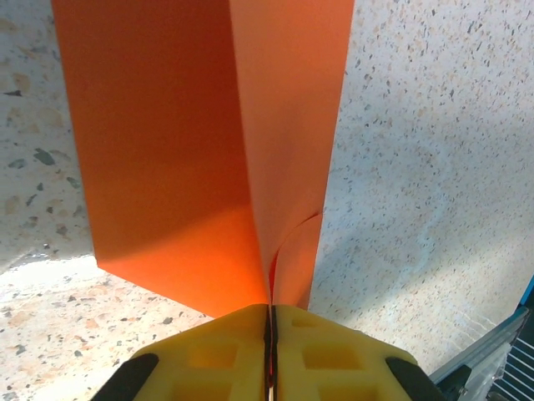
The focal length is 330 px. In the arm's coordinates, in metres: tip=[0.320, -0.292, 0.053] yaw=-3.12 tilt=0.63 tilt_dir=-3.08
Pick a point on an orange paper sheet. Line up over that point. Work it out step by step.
Orange paper sheet: at (203, 102)
Where the gripper would land: (218, 262)
Gap right in the picture ≈ -0.001 m
Gap up in the picture ≈ 0.056 m
Picture right, in the arm's axes = (cos(yaw), sin(yaw)) = (cos(-3.12), sin(-3.12)) = (-1.000, -0.022)
Picture up, in the arm's axes = (-sin(yaw), cos(yaw)) = (0.022, -1.000)
Move = gap right × picture right + gap up × picture up = -0.001 × (-1.000, -0.022) + 0.056 × (0.022, -1.000) = (0.002, -0.056) m
New position = tip + move = (0.320, -0.292) + (0.002, -0.056) = (0.322, -0.348) m
Length of the move = √(0.002² + (-0.056)²) = 0.056 m
Lined up to begin with (within 0.02 m)? 0.056 ≥ 0.02, so no
